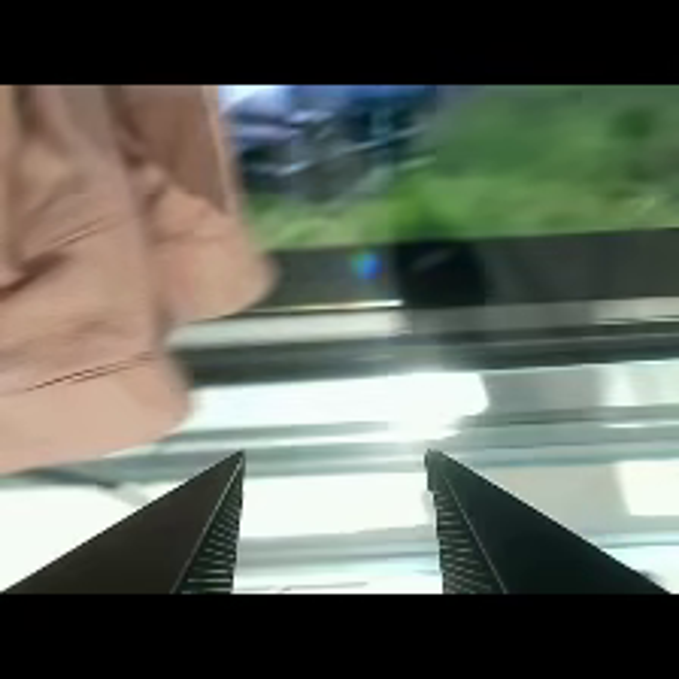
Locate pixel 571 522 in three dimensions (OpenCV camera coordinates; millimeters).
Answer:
(130, 88, 372)

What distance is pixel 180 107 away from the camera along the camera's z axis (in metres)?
0.21

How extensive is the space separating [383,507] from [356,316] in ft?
0.38

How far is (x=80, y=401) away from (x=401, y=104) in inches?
6.05

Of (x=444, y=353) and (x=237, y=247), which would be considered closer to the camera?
(x=237, y=247)

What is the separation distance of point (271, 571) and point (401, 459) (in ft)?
0.37

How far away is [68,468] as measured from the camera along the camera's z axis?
1.231 ft

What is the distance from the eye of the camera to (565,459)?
1.145 ft

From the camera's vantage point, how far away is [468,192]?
11.11 inches

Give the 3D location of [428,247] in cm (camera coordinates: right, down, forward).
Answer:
(4.6, -4.2, 29.6)

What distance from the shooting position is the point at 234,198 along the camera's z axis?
0.22 meters

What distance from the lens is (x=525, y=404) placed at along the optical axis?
0.34m

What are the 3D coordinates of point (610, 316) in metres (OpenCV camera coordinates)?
(0.125, -0.015, 0.310)

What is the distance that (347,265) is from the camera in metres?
0.30

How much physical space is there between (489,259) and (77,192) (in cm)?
16.8

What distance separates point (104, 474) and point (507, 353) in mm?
211

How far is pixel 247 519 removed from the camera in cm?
38.8

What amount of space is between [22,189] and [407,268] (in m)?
0.16

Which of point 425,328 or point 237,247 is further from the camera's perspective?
point 425,328

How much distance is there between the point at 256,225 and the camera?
0.29m

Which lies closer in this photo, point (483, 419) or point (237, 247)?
point (237, 247)
